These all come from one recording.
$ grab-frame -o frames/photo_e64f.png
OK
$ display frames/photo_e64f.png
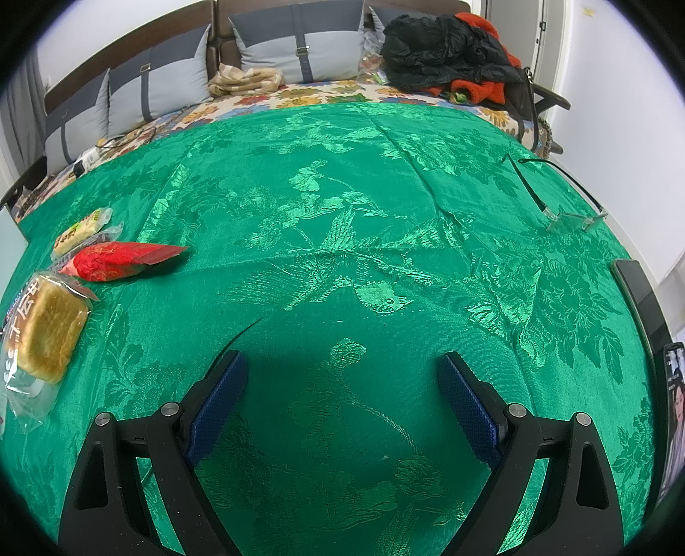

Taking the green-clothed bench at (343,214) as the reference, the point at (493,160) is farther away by 7 centimetres.
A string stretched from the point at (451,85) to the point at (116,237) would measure 102 centimetres.
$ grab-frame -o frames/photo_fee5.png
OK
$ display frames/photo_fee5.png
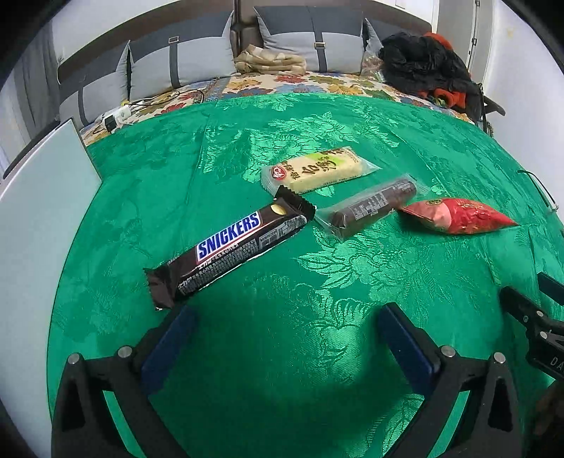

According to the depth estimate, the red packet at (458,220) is 13 centimetres from the camera.
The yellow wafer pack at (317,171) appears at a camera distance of 16 centimetres.
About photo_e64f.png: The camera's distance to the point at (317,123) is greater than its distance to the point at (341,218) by 13 centimetres.
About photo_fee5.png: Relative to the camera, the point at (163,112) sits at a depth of 53 centimetres.
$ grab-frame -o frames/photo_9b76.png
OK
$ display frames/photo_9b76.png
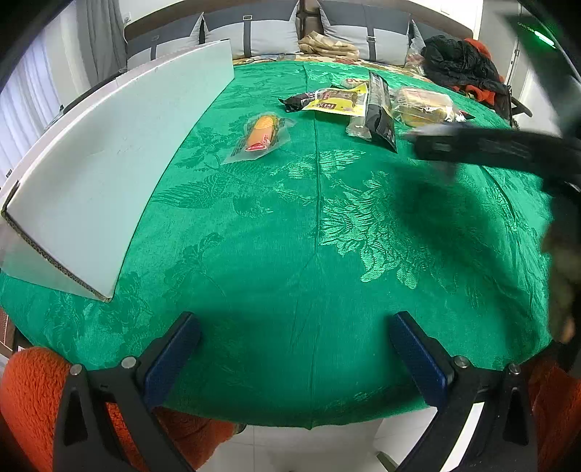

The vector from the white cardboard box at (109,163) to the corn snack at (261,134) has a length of 14 centimetres.
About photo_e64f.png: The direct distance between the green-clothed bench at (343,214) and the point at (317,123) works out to 21 centimetres.
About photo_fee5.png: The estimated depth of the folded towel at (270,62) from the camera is 73 centimetres.
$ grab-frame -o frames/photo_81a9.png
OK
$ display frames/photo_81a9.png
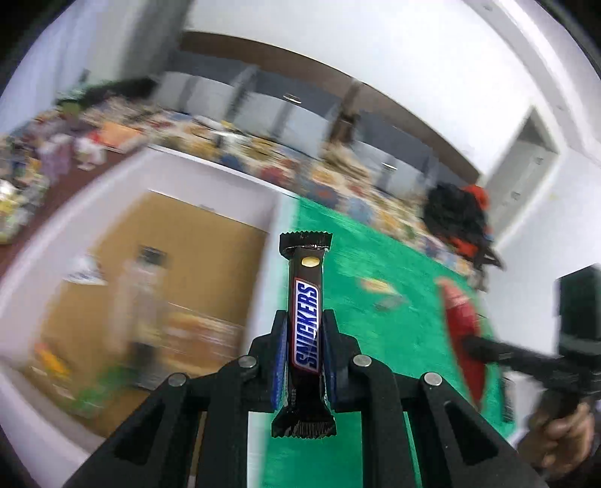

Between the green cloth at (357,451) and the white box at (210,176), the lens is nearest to the green cloth.
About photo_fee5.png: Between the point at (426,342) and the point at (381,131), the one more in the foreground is the point at (426,342).
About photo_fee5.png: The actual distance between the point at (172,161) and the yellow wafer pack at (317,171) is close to 16 centimetres.
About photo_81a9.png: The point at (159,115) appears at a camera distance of 90 centimetres.
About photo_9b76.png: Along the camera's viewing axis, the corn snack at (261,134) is 19 centimetres out.
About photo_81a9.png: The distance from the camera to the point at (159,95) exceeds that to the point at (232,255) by 53 centimetres.
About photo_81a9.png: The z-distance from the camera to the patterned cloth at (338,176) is 121 centimetres.
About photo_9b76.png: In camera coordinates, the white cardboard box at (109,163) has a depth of 11 centimetres.
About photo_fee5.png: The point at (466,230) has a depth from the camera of 13 centimetres.
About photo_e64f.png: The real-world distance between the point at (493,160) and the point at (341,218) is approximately 22 centimetres.
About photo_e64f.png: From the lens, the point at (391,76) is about 79 centimetres away.
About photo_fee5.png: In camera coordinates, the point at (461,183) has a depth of 19 centimetres.
